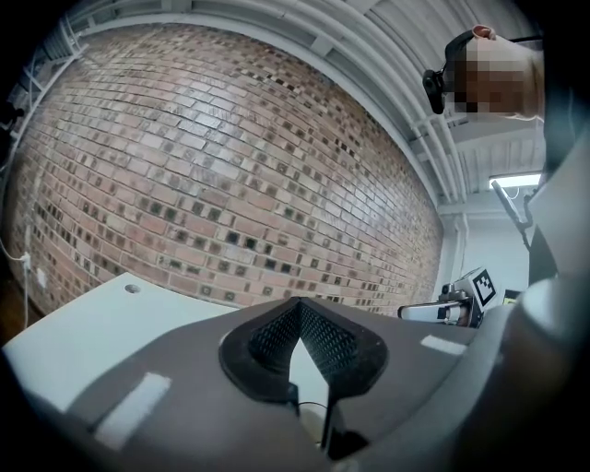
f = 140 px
Input: Which one is farther, camera-wise: the spot at pixel (246, 268) or the spot at pixel (320, 281)?
Output: the spot at pixel (320, 281)
Input: Distance from the spot at pixel (251, 186) to the spot at pixel (320, 281) (inches)? No need to be exact.
Output: roughly 23 inches
Input: Give me the range from the camera to the spot at pixel (363, 282). I need it in inches. No need to be exact.
Output: roughly 34 inches
